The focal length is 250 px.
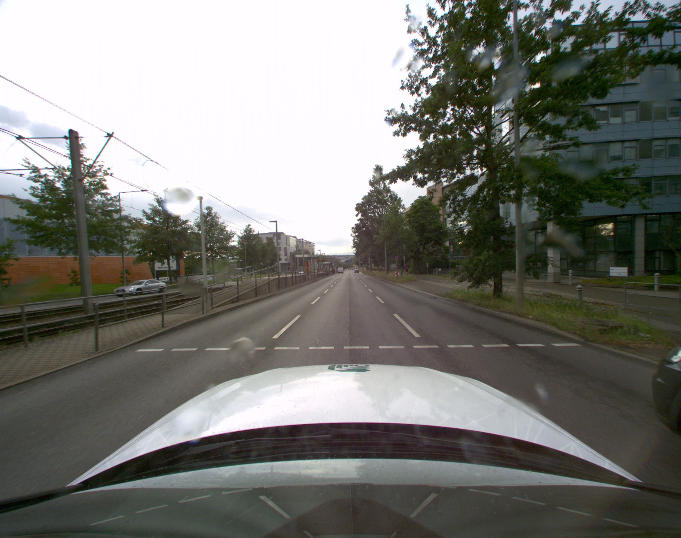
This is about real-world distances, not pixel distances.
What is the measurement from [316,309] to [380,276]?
108ft

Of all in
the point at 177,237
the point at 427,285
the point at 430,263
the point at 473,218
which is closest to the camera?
the point at 473,218

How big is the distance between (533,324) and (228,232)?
166 ft

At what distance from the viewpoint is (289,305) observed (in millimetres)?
11302

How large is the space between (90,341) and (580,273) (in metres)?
39.2

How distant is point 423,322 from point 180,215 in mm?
40795

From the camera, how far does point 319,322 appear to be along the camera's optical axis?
7601 mm

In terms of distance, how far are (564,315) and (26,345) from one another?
13208mm

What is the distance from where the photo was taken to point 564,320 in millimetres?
6485

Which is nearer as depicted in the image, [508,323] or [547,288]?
[508,323]

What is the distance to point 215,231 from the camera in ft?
150

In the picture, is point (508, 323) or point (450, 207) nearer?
point (508, 323)

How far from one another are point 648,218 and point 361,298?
31566 millimetres

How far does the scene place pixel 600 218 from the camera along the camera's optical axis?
25.8 meters

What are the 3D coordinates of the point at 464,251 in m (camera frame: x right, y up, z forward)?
(5.18, 0.70, 11.12)

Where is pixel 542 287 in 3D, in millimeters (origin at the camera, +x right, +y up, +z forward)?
(16041, -1626, 20761)

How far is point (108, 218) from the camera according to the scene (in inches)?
1052

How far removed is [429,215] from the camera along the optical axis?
43046mm

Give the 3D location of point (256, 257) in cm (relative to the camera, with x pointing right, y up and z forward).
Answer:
(-2361, 277, 6762)

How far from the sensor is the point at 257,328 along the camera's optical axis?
6.93m

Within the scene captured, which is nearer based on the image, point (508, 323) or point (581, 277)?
point (508, 323)

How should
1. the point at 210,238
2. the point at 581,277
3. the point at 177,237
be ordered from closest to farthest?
the point at 581,277
the point at 177,237
the point at 210,238

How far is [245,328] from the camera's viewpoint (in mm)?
6968
